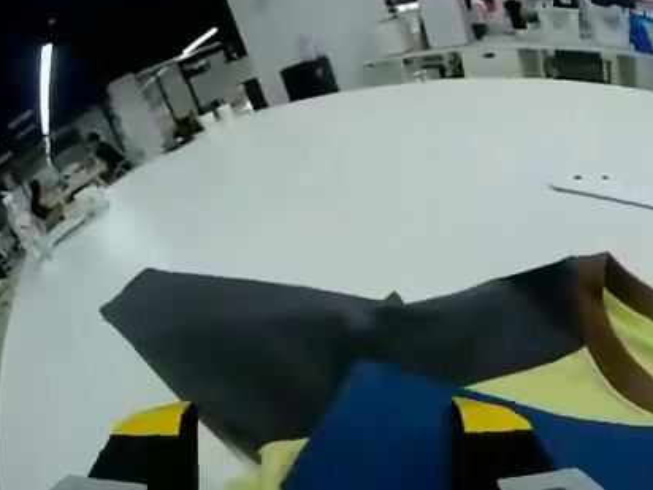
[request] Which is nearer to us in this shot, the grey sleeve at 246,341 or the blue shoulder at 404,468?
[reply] Should be the blue shoulder.
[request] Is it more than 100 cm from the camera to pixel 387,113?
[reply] no
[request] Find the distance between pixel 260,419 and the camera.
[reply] About 16.0 cm from the camera.
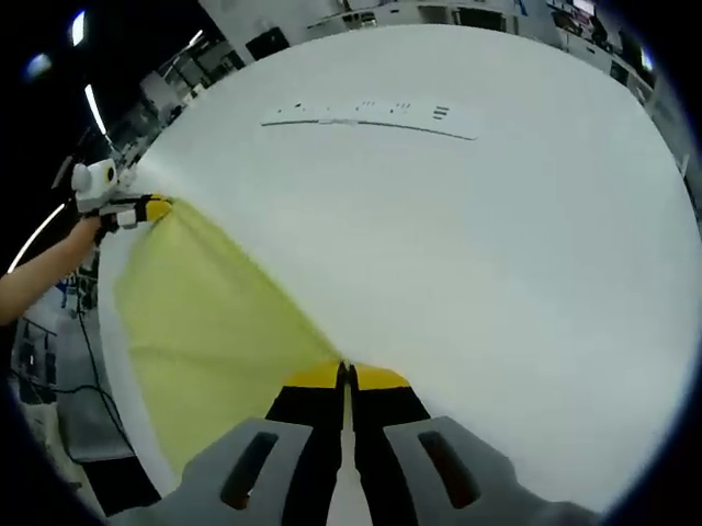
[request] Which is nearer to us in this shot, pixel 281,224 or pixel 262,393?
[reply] Should be pixel 262,393.
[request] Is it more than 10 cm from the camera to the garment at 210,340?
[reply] yes
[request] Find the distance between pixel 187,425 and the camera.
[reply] About 13.1 cm from the camera.
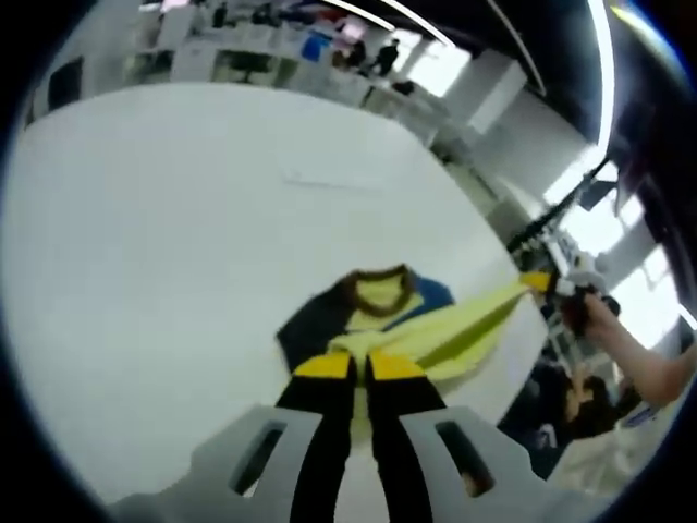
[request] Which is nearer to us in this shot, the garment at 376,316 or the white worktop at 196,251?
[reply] Should be the white worktop.
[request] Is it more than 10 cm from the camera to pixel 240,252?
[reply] yes
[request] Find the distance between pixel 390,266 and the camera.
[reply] About 40.2 cm from the camera.
